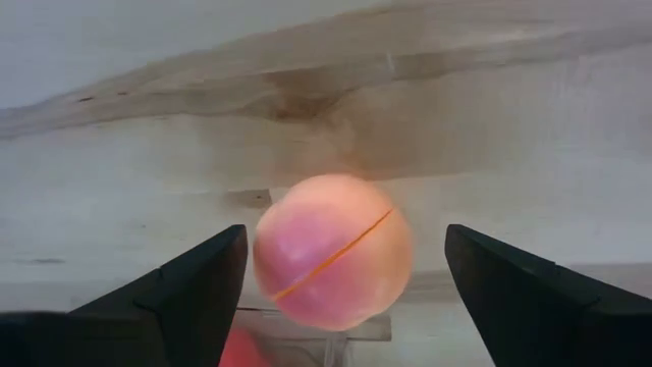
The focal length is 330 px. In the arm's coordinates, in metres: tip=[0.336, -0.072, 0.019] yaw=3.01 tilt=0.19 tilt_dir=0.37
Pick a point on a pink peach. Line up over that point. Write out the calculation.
Pink peach: at (332, 264)
Spot straight below the gripper: (356, 239)
Gap right in the image ≈ -0.005 m
Gap up in the image ≈ 0.003 m
Image right, in the arm's axes = (cos(yaw), sin(yaw)) = (cos(3.01), sin(3.01)) = (-0.991, 0.131)
Image up, in the arm's axes = (-sin(yaw), cos(yaw)) = (-0.131, -0.991)
Move = gap right * image right + gap up * image up = -0.005 * (-0.991, 0.131) + 0.003 * (-0.131, -0.991) = (0.005, -0.004) m
Goal = tip + move = (0.336, -0.072) + (0.005, -0.004) = (0.341, -0.076) m
Length of the move = sqrt(0.005^2 + (-0.004)^2) = 0.006 m
Lined up before moving (within 0.02 m)? 0.006 < 0.02, so yes
